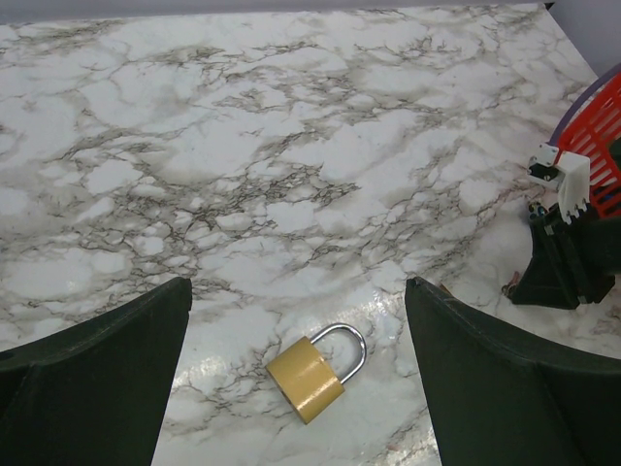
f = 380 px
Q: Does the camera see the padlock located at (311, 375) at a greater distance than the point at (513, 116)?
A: no
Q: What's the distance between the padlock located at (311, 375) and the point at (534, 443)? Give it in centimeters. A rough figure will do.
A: 32
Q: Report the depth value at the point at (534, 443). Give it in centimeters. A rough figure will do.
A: 7
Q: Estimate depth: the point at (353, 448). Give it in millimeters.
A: 365
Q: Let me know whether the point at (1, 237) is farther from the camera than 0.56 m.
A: no
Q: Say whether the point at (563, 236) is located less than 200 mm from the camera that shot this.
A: no
